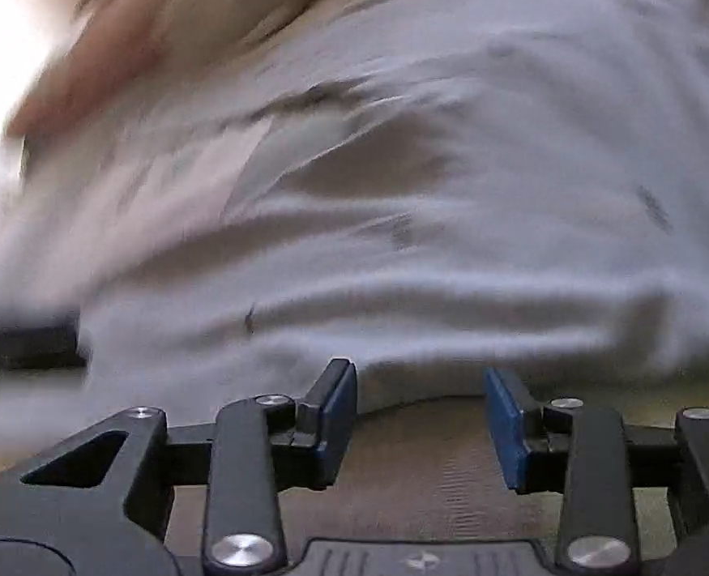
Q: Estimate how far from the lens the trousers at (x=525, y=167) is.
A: I'd say 24.6 cm.
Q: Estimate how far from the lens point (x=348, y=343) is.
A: I'd say 24.2 cm.
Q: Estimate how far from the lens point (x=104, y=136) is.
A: I'd say 98.5 cm.
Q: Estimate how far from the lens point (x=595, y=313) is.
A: I'd say 17.7 cm.
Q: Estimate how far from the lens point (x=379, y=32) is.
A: I'd say 47.5 cm.
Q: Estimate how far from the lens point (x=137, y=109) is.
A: I'd say 94.4 cm.
